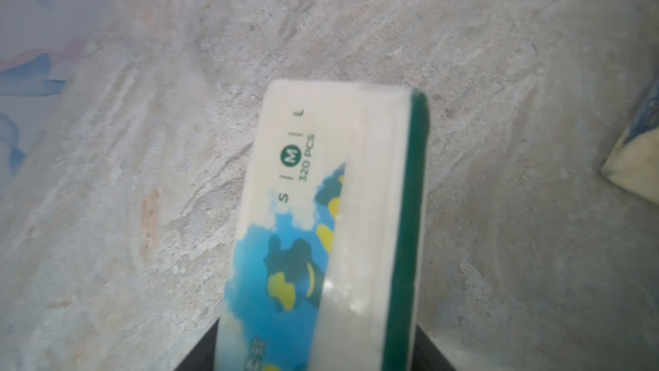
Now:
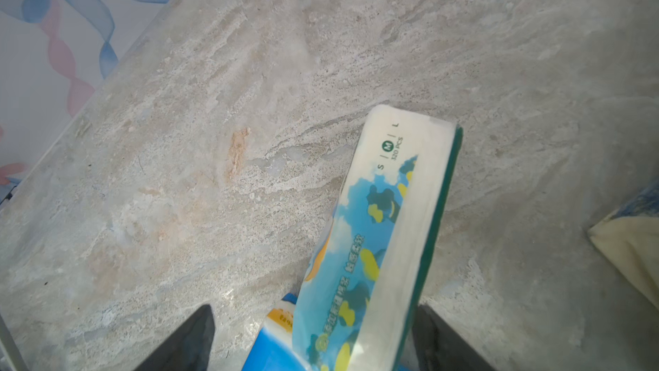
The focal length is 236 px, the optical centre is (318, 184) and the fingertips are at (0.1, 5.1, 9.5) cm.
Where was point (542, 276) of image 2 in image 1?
[566, 253]
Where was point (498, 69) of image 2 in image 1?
[417, 20]
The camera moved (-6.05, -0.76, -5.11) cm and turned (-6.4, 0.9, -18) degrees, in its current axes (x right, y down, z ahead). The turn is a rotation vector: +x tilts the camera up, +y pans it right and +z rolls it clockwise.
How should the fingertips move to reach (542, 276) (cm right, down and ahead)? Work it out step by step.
In image 1: (566, 253)
Lens distortion: small
With the camera's turn undone = (566, 253) rotated by (6.4, -0.9, 18) degrees = (521, 293)
Disparity in x = 521 - 542 = -21 px
Pixels from centre = 521 - 318 = 203 px
Depth = (focal length * move right - pixels from centre * move ahead) / disparity = (236 * (-6.05) - 203 * (-5.11)) / (-21) = (-1427.8 - (-1037.33)) / (-21) = -390.47 / (-21) = 18.6 cm
Right of the camera: about 17.8 cm
Down from the camera: about 6.8 cm
From the fingertips = (right, down, depth) - fingertips = (17.8, 6.8, 18.6) - (0.1, 5.1, 9.5) = (17.7, 1.7, 9.1) cm
Would closing now pinch that exact spot? no
